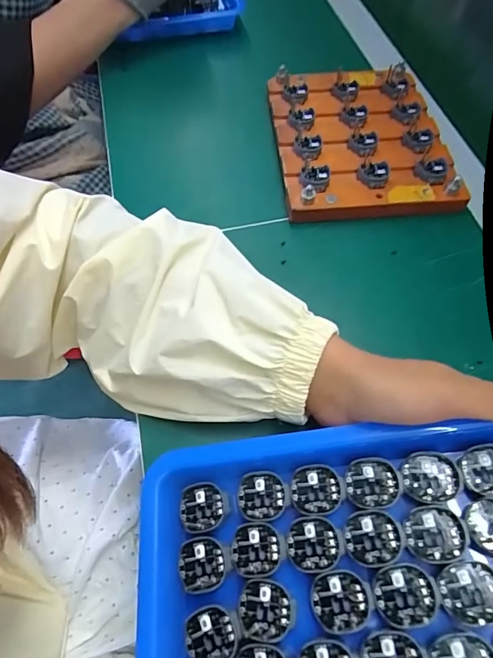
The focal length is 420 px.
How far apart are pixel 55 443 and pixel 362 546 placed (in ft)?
1.050

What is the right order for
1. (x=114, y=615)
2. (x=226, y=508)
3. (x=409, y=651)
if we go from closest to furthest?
(x=409, y=651) < (x=226, y=508) < (x=114, y=615)

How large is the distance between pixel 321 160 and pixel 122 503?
0.343 metres

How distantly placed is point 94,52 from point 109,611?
1.751ft

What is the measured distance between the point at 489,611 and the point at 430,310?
0.637ft

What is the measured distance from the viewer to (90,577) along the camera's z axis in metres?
0.341

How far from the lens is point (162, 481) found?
23.3cm

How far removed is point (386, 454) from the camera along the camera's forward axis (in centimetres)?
22.3

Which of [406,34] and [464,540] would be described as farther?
[406,34]

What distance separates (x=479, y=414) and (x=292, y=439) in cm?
9.4

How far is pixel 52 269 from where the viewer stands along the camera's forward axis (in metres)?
0.256

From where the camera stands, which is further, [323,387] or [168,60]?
[168,60]

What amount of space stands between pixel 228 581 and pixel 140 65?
0.516m

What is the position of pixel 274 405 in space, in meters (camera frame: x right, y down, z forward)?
(0.016, 0.044, 0.242)

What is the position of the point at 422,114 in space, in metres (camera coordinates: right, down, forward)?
(0.167, -0.203, 0.396)

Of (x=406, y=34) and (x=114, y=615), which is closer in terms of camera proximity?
(x=114, y=615)

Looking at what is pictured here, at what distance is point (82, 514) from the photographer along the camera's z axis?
0.351m

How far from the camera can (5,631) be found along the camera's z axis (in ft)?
0.993

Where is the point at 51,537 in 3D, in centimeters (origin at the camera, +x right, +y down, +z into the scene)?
(-15.7, 16.8, 33.7)

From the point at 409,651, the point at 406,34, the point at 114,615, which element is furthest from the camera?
the point at 406,34

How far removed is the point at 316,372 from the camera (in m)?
0.232

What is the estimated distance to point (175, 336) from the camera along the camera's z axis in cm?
23.6

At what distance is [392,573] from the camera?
0.661 ft
